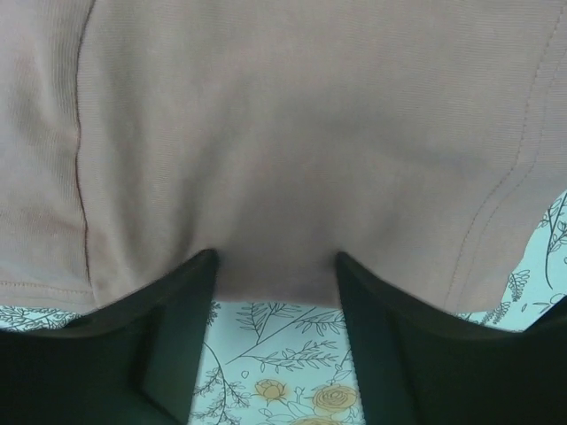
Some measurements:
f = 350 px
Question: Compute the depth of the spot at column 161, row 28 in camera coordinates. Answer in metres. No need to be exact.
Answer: ~0.10 m

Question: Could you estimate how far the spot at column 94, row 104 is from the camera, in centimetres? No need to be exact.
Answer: ~12 cm

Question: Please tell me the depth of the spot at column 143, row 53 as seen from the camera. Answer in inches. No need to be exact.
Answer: ~4 in

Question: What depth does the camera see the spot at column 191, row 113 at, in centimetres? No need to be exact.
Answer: ~12 cm

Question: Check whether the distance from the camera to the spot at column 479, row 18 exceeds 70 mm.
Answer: yes

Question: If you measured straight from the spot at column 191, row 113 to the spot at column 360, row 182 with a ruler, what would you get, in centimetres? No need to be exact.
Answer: ~7 cm

